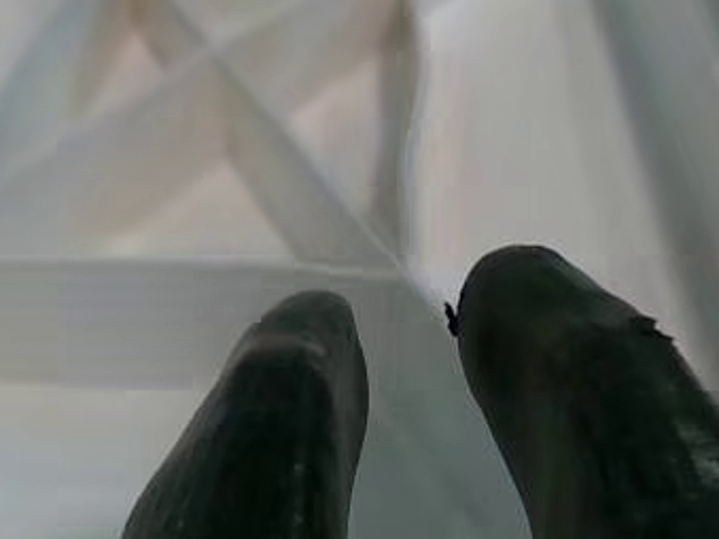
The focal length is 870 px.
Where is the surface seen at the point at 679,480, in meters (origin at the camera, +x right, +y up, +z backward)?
(0.023, -0.015, -0.062)

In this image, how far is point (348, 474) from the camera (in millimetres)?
73

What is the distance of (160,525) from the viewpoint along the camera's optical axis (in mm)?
63

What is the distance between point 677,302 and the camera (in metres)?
0.15

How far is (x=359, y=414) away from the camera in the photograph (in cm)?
8.2

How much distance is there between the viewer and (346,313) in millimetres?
94

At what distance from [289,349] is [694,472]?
3.4 centimetres

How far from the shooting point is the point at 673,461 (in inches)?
2.47

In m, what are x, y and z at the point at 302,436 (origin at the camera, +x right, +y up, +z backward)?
(-0.005, -0.013, -0.069)

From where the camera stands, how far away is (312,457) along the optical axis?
68 mm

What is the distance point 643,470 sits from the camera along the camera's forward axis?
63 millimetres

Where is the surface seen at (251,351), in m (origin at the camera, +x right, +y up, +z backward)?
(-0.010, -0.007, -0.076)

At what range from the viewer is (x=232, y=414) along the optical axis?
70mm
